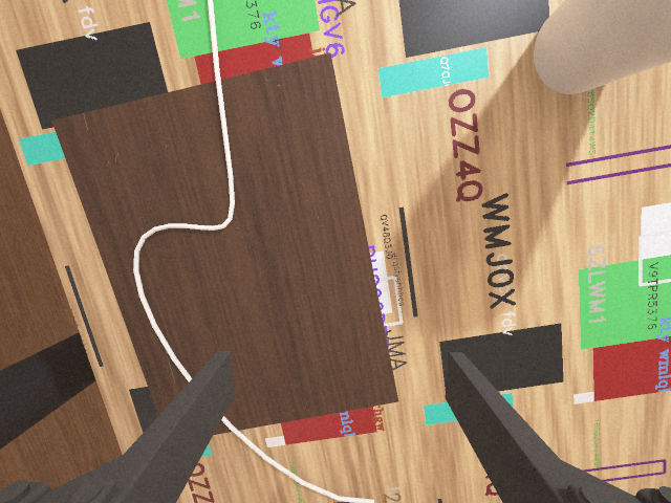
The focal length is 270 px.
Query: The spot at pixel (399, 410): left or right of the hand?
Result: right
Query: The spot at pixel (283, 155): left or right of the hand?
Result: left
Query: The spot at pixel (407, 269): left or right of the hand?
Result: right
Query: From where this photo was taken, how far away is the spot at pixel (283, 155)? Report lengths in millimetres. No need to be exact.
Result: roughly 191 mm
